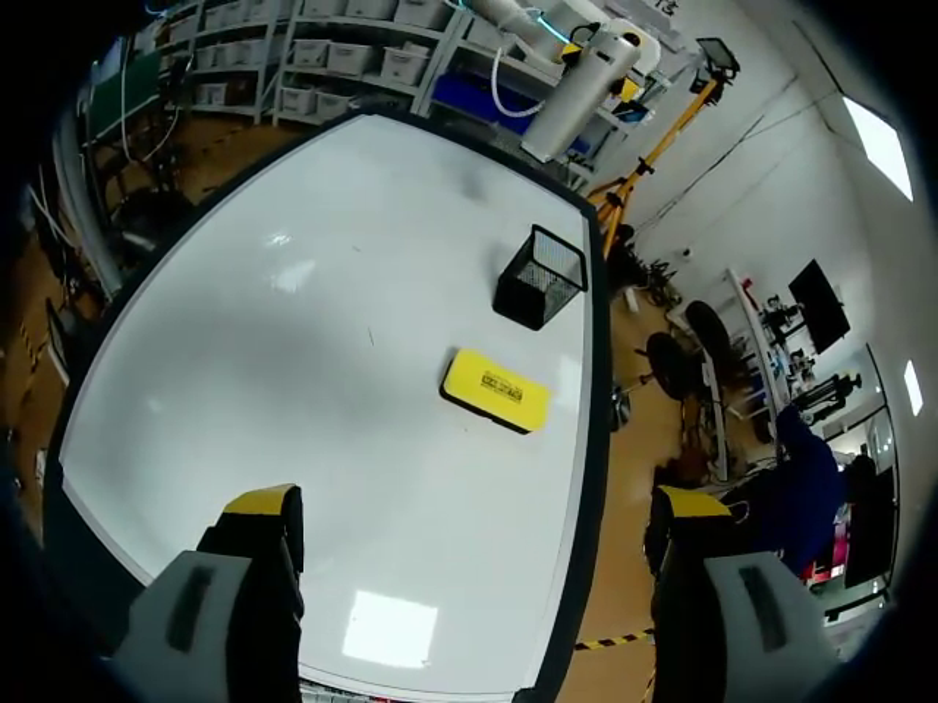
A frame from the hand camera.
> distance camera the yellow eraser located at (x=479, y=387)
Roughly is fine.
That's 301 millimeters.
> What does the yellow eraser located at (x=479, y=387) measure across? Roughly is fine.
52 millimeters wide.
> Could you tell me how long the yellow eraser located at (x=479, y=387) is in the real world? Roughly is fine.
Around 113 millimeters, longest side.
